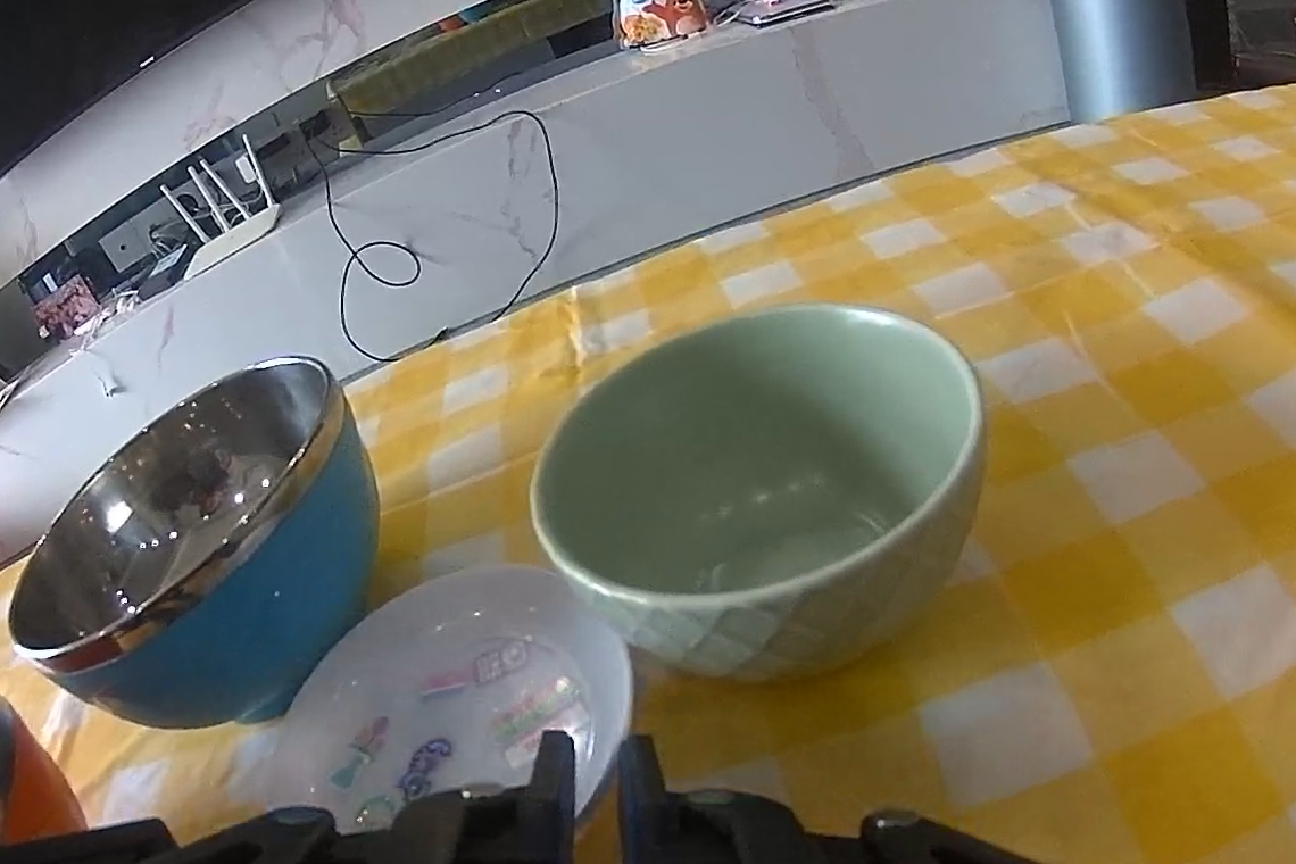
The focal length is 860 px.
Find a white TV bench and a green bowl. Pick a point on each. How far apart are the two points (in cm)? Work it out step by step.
White TV bench: at (613, 117), depth ≈ 122.8 cm
Green bowl: at (761, 492), depth ≈ 21.5 cm
Gap across the image ≈ 67.5 cm
Depth gap = 122.8 − 21.5 = 101.3 cm
Distance = √(gap across the image² + depth gap²) = √(67.5² + 101.3²) = 121.7 cm
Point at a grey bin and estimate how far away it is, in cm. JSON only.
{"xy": [1119, 15], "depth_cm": 94.2}
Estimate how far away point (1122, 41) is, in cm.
97.2
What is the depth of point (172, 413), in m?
0.268
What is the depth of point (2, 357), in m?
1.600
